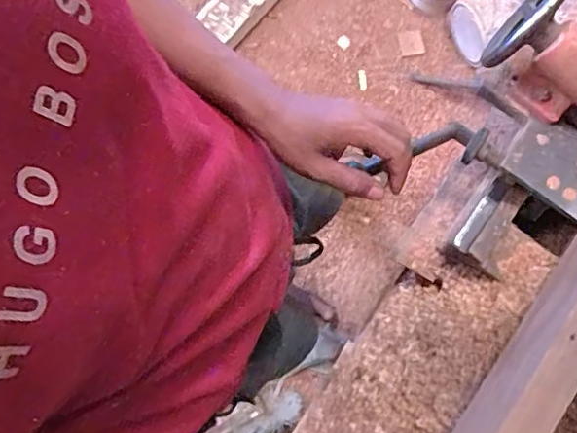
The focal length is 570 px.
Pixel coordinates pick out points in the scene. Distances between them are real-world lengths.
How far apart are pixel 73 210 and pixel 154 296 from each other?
8.8 centimetres

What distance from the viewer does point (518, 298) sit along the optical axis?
0.579 metres

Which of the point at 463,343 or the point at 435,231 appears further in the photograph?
the point at 435,231

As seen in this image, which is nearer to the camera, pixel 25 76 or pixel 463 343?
pixel 25 76

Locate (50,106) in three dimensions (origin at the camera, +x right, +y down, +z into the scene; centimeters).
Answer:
(-9.1, -4.4, 24.0)

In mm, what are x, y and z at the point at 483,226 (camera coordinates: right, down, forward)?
(211, 11, 590)

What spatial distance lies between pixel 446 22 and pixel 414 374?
1.277m

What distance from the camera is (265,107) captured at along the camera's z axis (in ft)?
1.563

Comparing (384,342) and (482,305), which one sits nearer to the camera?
(482,305)

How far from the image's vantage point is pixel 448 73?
1.563 metres

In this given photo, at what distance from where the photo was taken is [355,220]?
1.525 metres

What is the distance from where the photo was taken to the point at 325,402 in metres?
0.705

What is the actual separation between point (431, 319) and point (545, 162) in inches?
8.53

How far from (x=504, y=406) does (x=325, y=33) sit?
1440 millimetres

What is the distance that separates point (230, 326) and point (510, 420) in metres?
0.220

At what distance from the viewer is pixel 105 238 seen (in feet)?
0.897

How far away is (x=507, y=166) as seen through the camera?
1.766 ft

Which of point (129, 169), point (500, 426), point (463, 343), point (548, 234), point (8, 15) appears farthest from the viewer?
point (548, 234)

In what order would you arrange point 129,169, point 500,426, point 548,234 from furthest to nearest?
point 548,234
point 500,426
point 129,169

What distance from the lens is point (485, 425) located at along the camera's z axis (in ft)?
1.418

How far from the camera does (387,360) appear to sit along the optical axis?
661 mm

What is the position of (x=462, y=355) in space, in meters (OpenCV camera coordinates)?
(0.183, 0.145, 0.579)

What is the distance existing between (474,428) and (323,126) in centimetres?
27.3
